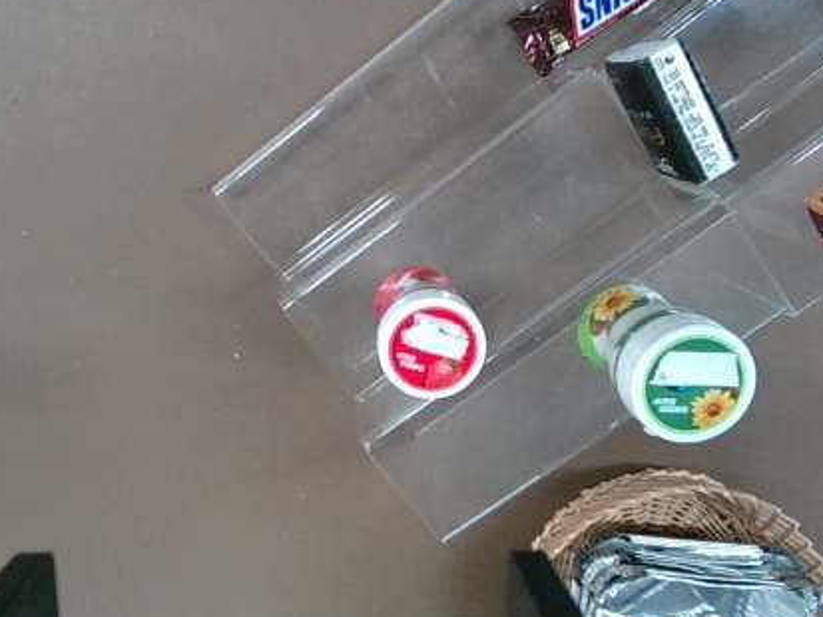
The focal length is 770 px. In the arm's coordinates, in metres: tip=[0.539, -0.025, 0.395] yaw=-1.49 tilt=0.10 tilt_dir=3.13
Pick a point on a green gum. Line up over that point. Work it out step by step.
Green gum: pixel (684, 373)
Going straight down, the gripper lands at: (327, 242)
Gap right in the image ≈ 0.155 m
Gap up in the image ≈ -0.022 m
Image right, in the arm's axes = (cos(yaw), sin(yaw)) = (cos(-1.49), sin(-1.49)) = (0.081, -0.997)
Image up, in the arm's axes = (-sin(yaw), cos(yaw)) = (0.997, 0.081)
Move = gap right * image right + gap up * image up = 0.155 * (0.081, -0.997) + (-0.022) * (0.997, 0.081) = (-0.009, -0.156) m
Target = tip + move = (0.539, -0.025) + (-0.009, -0.156) = (0.530, -0.181) m
Length of the move = sqrt((-0.009)^2 + (-0.156)^2) = 0.156 m
Lined up already (within 0.02 m)? 0.156 >= 0.02, so no
